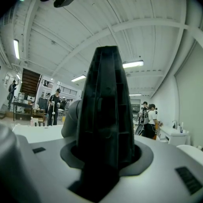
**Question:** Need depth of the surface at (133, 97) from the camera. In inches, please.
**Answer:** 179 in

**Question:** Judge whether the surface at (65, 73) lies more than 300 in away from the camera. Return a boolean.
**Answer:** false

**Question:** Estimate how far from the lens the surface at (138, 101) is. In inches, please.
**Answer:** 170 in

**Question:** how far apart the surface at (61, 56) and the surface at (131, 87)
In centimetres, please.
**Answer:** 434 cm

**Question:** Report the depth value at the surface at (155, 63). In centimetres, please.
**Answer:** 142 cm

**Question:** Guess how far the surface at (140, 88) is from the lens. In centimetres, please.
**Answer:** 370 cm

